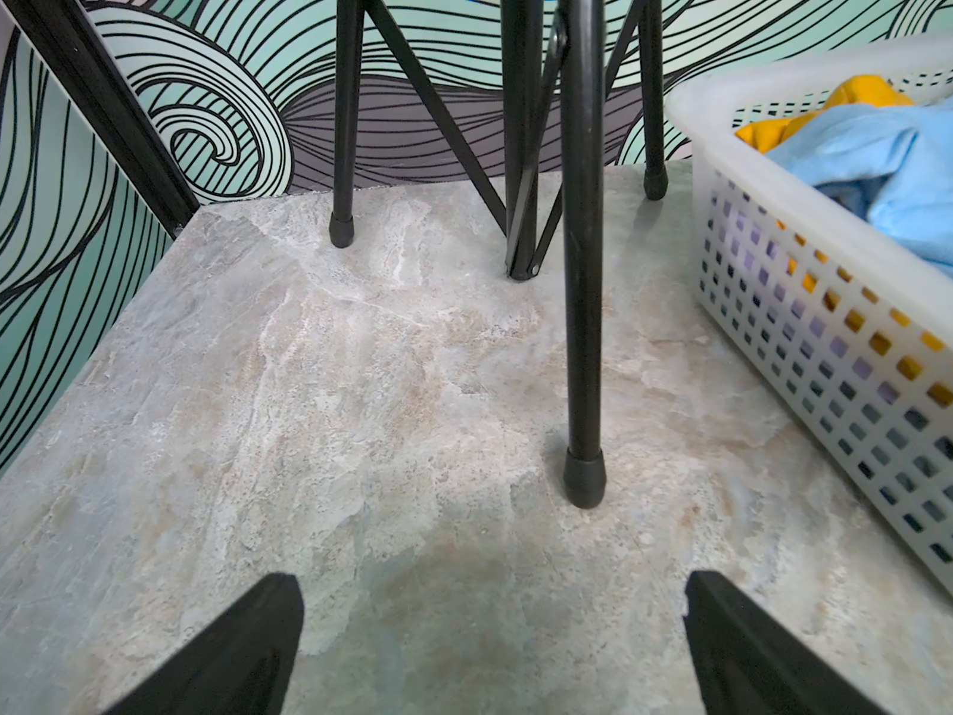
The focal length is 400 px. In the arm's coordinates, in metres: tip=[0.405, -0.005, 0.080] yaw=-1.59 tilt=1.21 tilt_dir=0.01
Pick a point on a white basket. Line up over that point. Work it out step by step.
White basket: pixel (928, 391)
Spot straight below the gripper: (508, 642)
Error right in the picture ≈ 0.135 m
Error up in the picture ≈ 0.049 m
Picture right, in the arm's axes = (cos(yaw), sin(yaw)) = (cos(-1.59), sin(-1.59)) = (-0.019, -1.000)
Picture up, in the arm's axes = (-sin(yaw), cos(yaw)) = (1.000, -0.019)
Move = error right × picture right + error up × picture up = 0.135 × (-0.019, -1.000) + 0.049 × (1.000, -0.019) = (0.046, -0.136) m
Goal = tip + move = (0.405, -0.005) + (0.046, -0.136) = (0.451, -0.141) m
Distance to move = √(0.046² + (-0.136)²) = 0.144 m
Already lined up (within 0.02 m)? 0.144 ≥ 0.02, so no
